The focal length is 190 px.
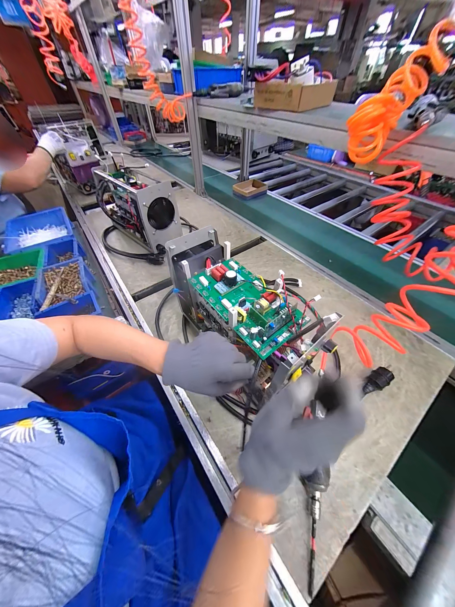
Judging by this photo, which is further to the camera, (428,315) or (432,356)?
(428,315)

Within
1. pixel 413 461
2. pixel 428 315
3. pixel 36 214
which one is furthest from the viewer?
pixel 413 461

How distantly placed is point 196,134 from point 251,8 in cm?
49.4

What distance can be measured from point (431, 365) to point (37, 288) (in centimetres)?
109.0

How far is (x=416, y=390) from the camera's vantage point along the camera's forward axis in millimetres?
455

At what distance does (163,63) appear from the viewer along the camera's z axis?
3.715ft

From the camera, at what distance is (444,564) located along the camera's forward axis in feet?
1.016

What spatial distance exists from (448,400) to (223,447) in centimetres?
143.9

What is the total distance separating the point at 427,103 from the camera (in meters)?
0.402

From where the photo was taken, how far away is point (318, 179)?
1434 mm

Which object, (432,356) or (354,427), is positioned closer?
(354,427)

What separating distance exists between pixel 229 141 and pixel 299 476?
217.2cm

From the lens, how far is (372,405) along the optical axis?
0.437 metres

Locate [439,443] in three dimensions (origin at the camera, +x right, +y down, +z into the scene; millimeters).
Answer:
(1059, 695, 959)

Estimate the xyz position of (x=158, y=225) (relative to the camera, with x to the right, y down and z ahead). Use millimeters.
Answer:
(-263, -295, 733)

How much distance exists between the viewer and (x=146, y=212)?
2.185 feet

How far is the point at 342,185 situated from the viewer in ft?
4.457

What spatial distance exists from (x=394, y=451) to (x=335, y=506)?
0.163 metres

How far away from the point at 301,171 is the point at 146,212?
4.646ft

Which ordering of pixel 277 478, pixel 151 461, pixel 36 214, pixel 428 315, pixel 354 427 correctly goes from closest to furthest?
pixel 354 427 < pixel 277 478 < pixel 151 461 < pixel 428 315 < pixel 36 214

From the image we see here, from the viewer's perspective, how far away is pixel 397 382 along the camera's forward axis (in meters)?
0.467

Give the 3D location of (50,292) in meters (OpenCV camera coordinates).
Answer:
(-0.498, -0.031, 0.541)
